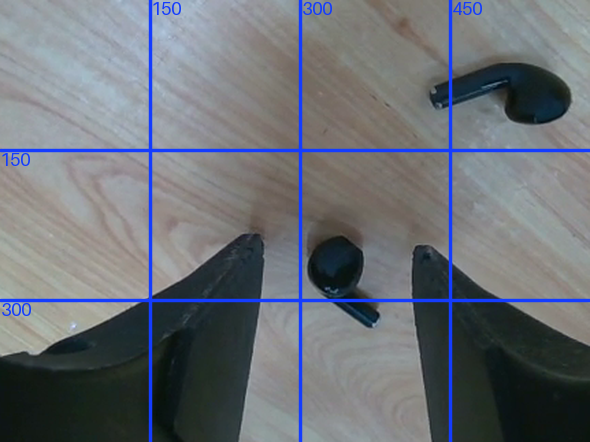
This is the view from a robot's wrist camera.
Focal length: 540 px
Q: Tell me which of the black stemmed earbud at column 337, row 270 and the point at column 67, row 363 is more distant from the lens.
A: the black stemmed earbud at column 337, row 270
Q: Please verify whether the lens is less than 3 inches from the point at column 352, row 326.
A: no
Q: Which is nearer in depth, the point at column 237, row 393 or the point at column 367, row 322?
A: the point at column 237, row 393
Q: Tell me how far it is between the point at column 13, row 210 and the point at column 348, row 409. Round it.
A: 5 inches
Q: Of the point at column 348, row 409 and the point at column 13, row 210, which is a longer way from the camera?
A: the point at column 348, row 409
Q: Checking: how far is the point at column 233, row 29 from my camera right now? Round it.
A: 5 inches
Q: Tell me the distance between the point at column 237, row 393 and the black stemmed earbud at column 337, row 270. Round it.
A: 2 inches
